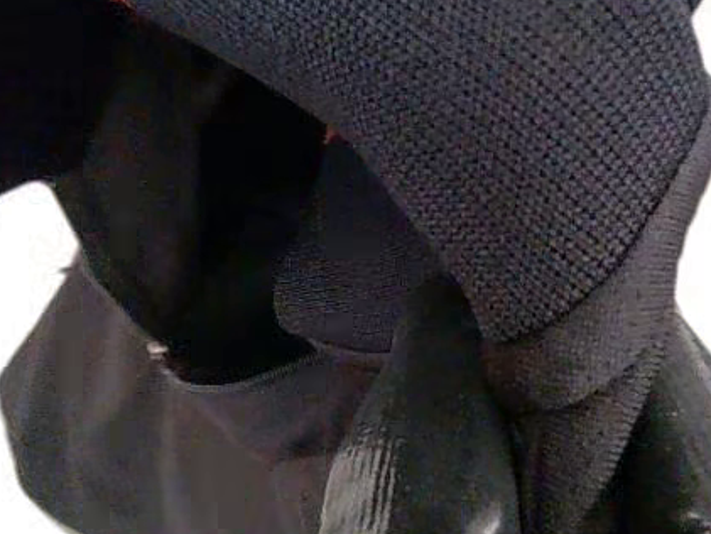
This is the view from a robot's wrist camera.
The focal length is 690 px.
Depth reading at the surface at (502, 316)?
5.9 cm

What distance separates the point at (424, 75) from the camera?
5.8 cm

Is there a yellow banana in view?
No, there is no banana in view.

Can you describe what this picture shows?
It is a close-up of dark fabric, some of it with a coarse knit texture, with shiny black rubbery shapes at the bottom and a white background at the edges.

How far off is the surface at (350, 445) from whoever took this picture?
6.4 cm

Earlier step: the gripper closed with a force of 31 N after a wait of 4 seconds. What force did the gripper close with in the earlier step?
31 N

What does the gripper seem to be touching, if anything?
Dark knitted fabric

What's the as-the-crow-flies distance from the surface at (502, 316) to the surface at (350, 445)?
1.9 cm

